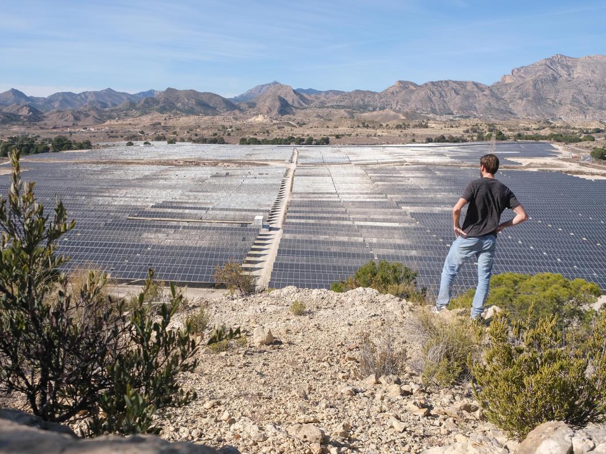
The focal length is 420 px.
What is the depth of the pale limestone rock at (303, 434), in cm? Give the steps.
Endpoints: (288, 433), (324, 433)
Physical span: about 32.4 cm
Span in the image = 324 - 288 = 36 px
Depth = focal length * physical span / span in the image = 420 * 32.4 / 36 = 378.0 cm
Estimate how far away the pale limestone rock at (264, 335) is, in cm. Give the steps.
Endpoints: (252, 337), (274, 337)
Physical span: about 34.0 cm
Span in the image = 274 - 252 = 22 px
Depth = focal length * physical span / span in the image = 420 * 34.0 / 22 = 649.1 cm
